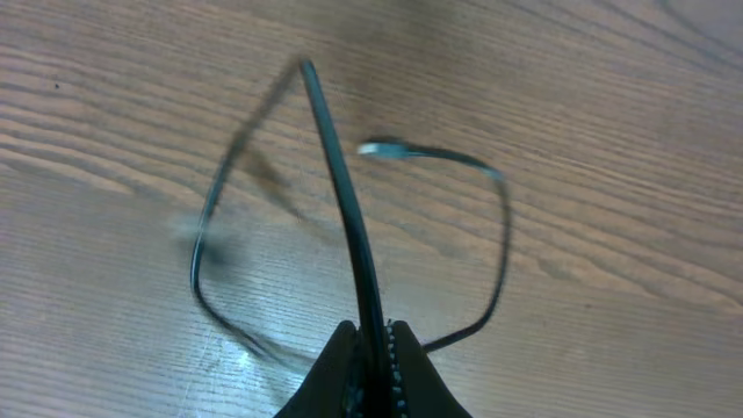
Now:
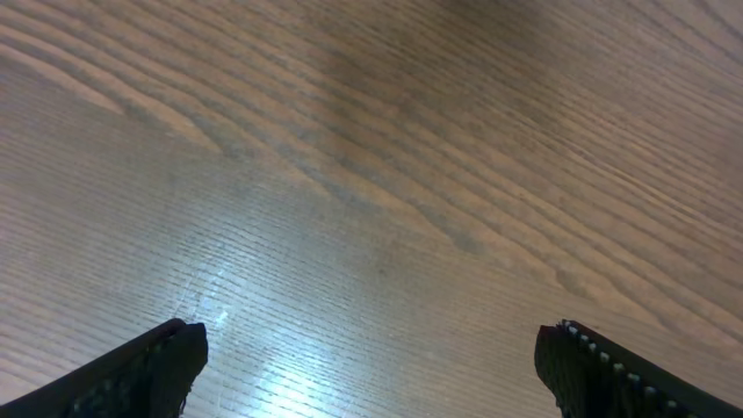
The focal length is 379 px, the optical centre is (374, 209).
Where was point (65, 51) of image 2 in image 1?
[78, 151]
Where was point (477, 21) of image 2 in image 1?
[419, 58]
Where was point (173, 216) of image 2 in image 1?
[187, 274]
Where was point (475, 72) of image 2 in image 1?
[426, 101]
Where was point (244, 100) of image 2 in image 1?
[232, 163]
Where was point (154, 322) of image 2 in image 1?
[185, 372]
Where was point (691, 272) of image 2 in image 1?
[663, 239]
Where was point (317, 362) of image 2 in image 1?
hidden
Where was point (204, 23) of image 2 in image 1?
[189, 105]
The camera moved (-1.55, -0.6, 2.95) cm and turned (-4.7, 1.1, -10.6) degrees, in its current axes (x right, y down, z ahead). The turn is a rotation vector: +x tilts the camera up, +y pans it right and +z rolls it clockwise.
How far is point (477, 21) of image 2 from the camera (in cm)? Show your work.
Same point in image 1: (419, 58)
Lens distortion: small
With the camera's turn undone = (419, 58) rotated by (4.7, -1.1, 10.6) degrees = (444, 32)
Shift in x = 444 - 477 = -33 px
Pixels from centre = 444 - 374 = 70 px
Depth = (focal length · move right - pixels from centre · move ahead) / shift = (379 · (-1.55) - 70 · 2.95) / (-33) = (-587.45 - 206.5) / (-33) = -793.95 / (-33) = 24.1 cm
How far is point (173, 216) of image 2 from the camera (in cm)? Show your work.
Same point in image 1: (187, 274)
Lens distortion: small
With the camera's turn undone = (187, 274) rotated by (4.7, -1.1, 10.6) degrees = (173, 207)
Shift in y = 207 - 216 = -9 px, too small to triangulate
Estimated depth ≈ 23.3 cm
